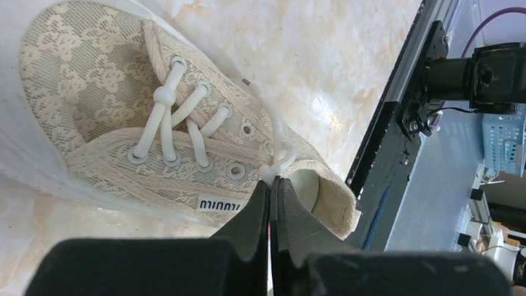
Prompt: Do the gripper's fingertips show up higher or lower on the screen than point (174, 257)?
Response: higher

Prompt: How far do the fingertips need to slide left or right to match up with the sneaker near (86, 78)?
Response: left: 82mm

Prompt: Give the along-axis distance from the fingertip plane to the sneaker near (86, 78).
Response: 29mm

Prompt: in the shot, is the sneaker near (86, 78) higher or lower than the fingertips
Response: higher

